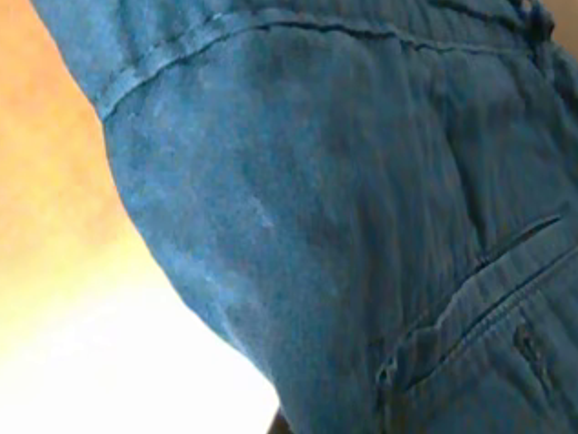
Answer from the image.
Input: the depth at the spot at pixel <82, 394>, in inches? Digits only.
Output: 11.2
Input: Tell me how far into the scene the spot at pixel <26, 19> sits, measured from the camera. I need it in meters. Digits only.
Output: 0.313
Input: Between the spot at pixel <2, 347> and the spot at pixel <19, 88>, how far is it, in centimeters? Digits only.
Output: 12.8
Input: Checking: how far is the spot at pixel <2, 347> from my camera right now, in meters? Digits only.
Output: 0.296
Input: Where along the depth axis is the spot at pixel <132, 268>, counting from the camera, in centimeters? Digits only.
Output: 28.6
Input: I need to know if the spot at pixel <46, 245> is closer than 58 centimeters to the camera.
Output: Yes
